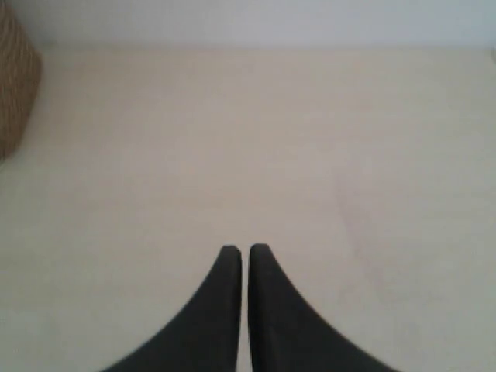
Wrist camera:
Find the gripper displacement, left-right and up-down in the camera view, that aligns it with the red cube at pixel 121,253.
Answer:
Not visible
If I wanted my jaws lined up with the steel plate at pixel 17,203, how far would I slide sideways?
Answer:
Not in this picture
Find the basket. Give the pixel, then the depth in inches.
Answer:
15,93, 14.8 in
